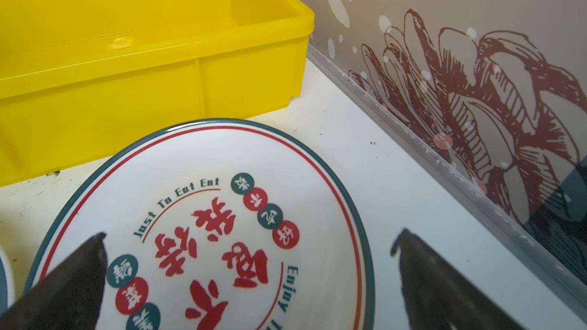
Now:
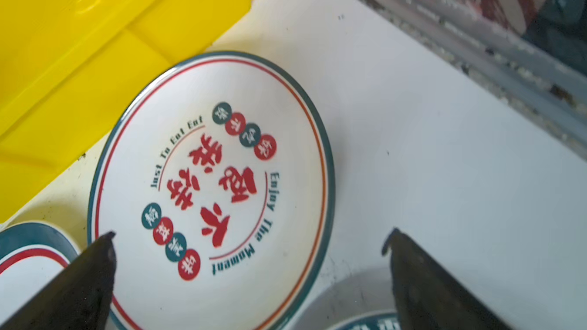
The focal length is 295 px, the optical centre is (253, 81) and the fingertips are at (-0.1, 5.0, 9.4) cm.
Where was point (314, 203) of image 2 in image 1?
[344, 314]
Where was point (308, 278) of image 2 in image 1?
out of view
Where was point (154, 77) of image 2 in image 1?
[184, 121]
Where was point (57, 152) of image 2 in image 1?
[37, 154]
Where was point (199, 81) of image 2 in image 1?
[228, 144]
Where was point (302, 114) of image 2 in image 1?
[340, 210]
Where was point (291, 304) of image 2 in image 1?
out of view
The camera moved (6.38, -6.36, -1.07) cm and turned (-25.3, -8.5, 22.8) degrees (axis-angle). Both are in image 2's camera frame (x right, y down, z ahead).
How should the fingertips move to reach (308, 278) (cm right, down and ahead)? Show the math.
In image 1: out of view, so can't triangulate
Depth by eye ≈ 16.7 cm
Right of the camera ≈ 3.1 cm
Down from the camera ≈ 10.5 cm
From the fingertips = (right, down, depth) - fingertips = (3.1, 10.5, 16.7) - (-0.1, 5.0, 9.4) = (3.2, 5.5, 7.3) cm
Between the fingers? no
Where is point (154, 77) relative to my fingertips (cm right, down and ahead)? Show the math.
In image 1: (184, 121)
Lens distortion: small
Without the rotation = (184, 121) rotated by (25.3, 8.5, -22.8) degrees = (222, 7)
Shift in y = 7 - 77 = -70 px
Pixels from centre = 7 - 81 = -74 px
Depth = (focal length × move down - pixels from centre × move ahead) / shift = (295 × (-6.36) - (-74) × (-1.07)) / (-70) = (-1876.2 - 79.18) / (-70) = -1955.38 / (-70) = 27.9 cm
Right of the camera = (x - centre x) × depth / focal length = (154 - 253) × 27.9 / 295 = -9.4 cm
Down from the camera = (y - centre y) × depth / focal length = (77 - 81) × 27.9 / 295 = -0.4 cm
From the fingertips = (right, down, depth) - fingertips = (-9.4, -0.4, 27.9) - (-0.1, 5.0, 9.4) = (-9.3, -5.4, 18.5) cm
Between the fingers? no
